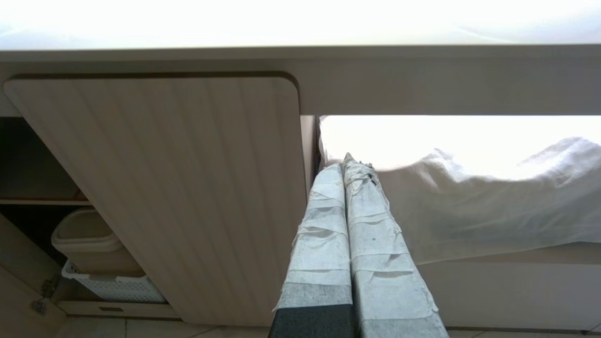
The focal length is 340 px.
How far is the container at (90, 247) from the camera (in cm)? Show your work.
Physical size ≈ 20.0 cm
Edge pixels: (65, 216), (112, 275)
Size in the image = √((112 − 65)² + (275 − 216)²) = 75 px
Distance from the camera = focal length × physical size / size in the image = 340 × 20.0 / 75 = 90.7 cm
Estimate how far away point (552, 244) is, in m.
0.730
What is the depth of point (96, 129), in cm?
47.7
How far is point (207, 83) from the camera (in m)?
0.409
